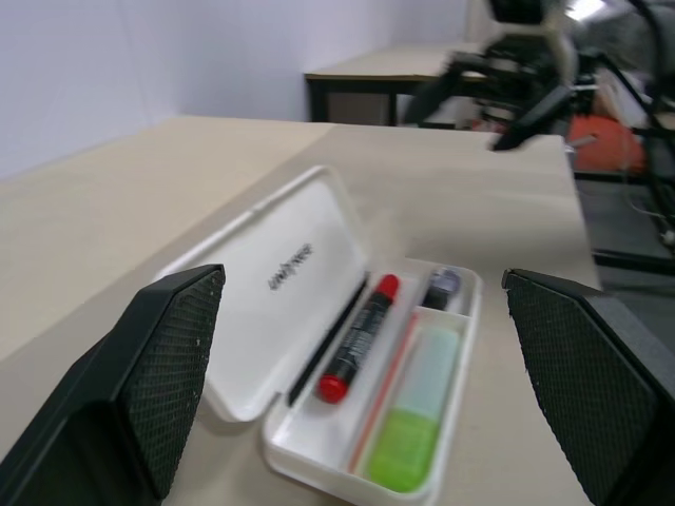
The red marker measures 17 mm across.
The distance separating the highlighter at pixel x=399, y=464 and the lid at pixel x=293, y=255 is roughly 128 mm.
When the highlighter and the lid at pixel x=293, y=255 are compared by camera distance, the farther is the lid.
